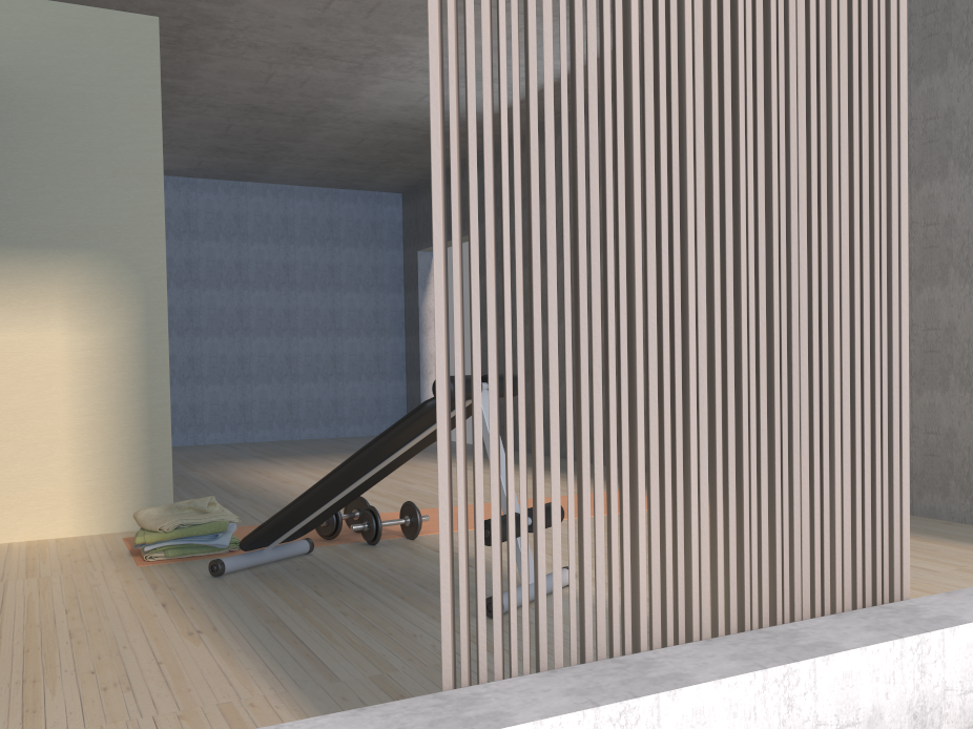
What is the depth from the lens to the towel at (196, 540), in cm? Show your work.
Opposite edges: (144, 551), (236, 527)
Physical size parallel to the image plane ≈ 41.3 cm
Apparent size = √((236 − 144)² + (551 − 527)²) = 95 px
Focal length ≈ 930 px
Distance from the camera = focal length × physical size / apparent size = 930 × 41.3 / 95 = 404.3 cm
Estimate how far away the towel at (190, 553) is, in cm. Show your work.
Opposite edges: (143, 556), (238, 546)
Physical size parallel to the image plane ≈ 41.4 cm
Apparent size = √((238 − 143)² + (556 − 546)²) = 96 px
Distance from the camera = focal length × physical size / apparent size = 930 × 41.4 / 96 = 401.1 cm
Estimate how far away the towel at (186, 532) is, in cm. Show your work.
Opposite edges: (135, 537), (227, 528)
Physical size parallel to the image plane ≈ 39.7 cm
Apparent size = √((227 − 135)² + (537 − 528)²) = 92 px
Distance from the camera = focal length × physical size / apparent size = 930 × 39.7 / 92 = 401.3 cm
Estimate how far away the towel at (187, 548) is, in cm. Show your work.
Opposite edges: (148, 552), (239, 542)
Physical size parallel to the image plane ≈ 40.0 cm
Apparent size = √((239 − 148)² + (552 − 542)²) = 92 px
Distance from the camera = focal length × physical size / apparent size = 930 × 40.0 / 92 = 404.3 cm
